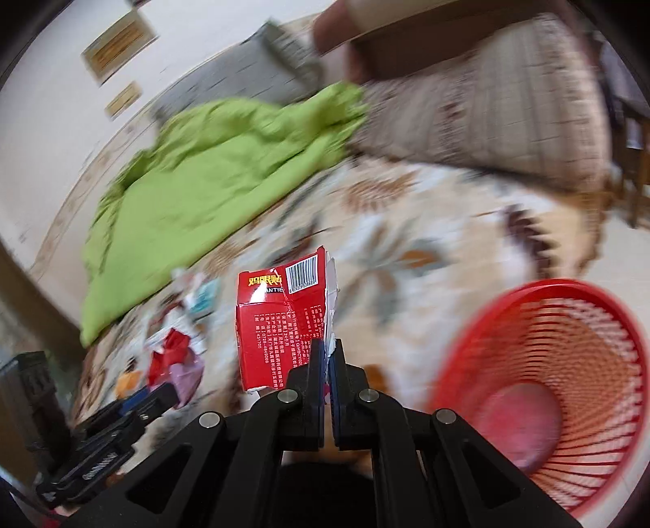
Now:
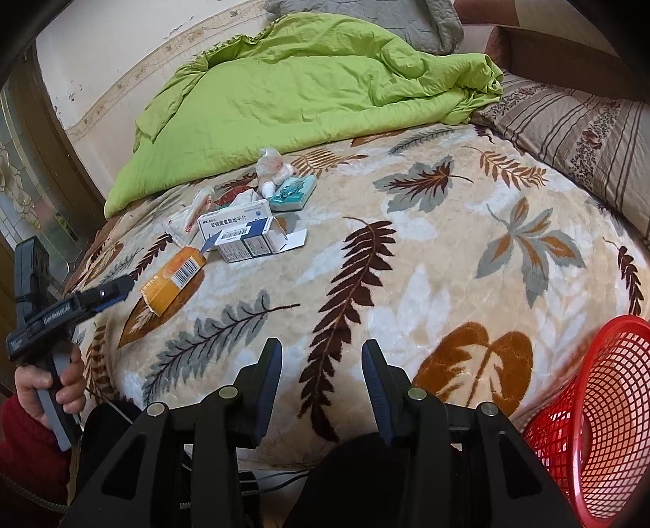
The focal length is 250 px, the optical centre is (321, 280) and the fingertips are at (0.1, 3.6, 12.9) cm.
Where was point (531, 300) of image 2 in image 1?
[381, 330]
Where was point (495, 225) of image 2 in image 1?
[351, 268]
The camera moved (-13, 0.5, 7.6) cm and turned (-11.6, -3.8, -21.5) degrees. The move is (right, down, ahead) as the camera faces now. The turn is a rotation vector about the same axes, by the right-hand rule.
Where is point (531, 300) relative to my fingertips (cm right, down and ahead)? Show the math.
Match in image 1: (381, 330)
Lens distortion: too large to triangulate
Depth ≈ 16.8 cm
Right of the camera ≈ 19.3 cm
Down from the camera ≈ 1.8 cm
From the fingertips = (right, down, depth) - fingertips = (19.3, 1.8, 16.8) - (0.1, 3.6, 12.9) = (19.2, -1.8, 3.9) cm
Is that point where the fingertips would close? no
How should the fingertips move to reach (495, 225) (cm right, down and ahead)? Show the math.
Match in image 1: (351, 268)
Lens distortion: too large to triangulate
Depth ≈ 23.4 cm
Right of the camera ≈ 20.3 cm
Down from the camera ≈ -6.4 cm
From the fingertips = (right, down, depth) - fingertips = (20.3, -6.4, 23.4) - (0.1, 3.6, 12.9) = (20.2, -10.0, 10.5) cm
Is that point where the fingertips would close? no
